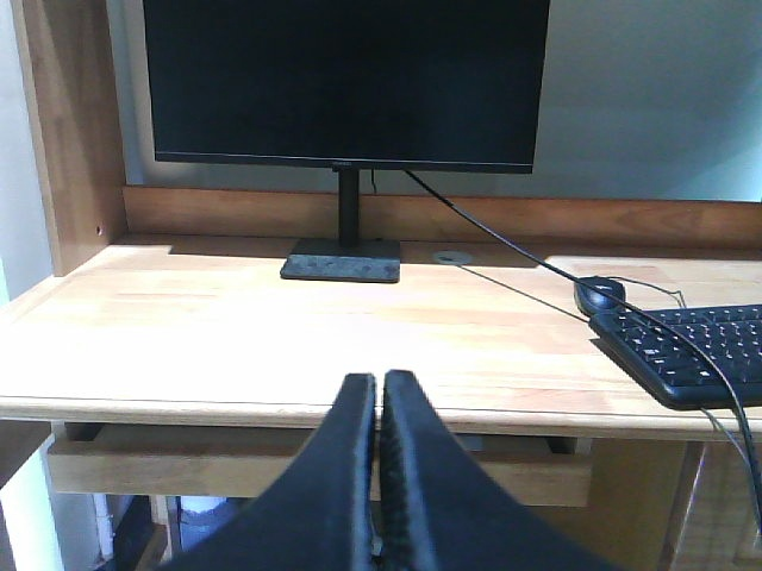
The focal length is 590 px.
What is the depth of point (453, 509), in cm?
7.1
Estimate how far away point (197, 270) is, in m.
0.85
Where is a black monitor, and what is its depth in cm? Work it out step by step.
Pixel: (345, 86)
Opposite edges: (155, 140), (533, 140)
Apparent size = 533 - 155 = 378 px
Physical size ≈ 52.5 cm
Distance from the camera = focal length * physical size / apparent size = 590 * 52.5 / 378 = 81.9 cm
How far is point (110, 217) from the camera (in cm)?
94.5
